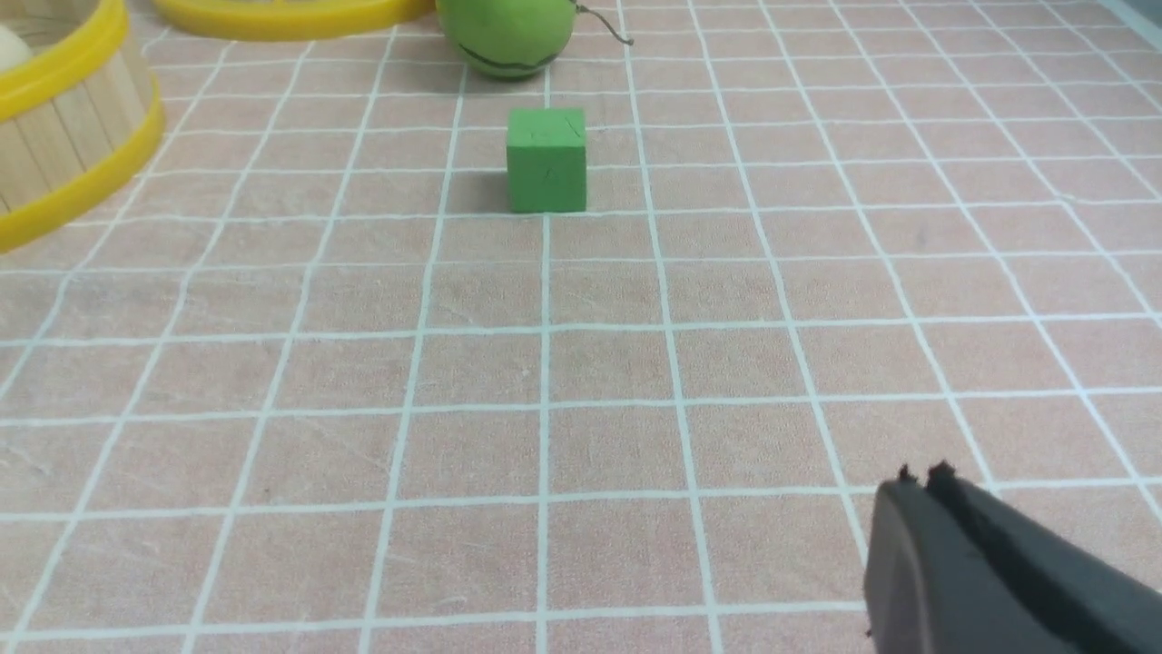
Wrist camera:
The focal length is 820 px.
1. The green cube — how wide is it in reality? Round it. Reply in plain English.
Maybe 4cm.
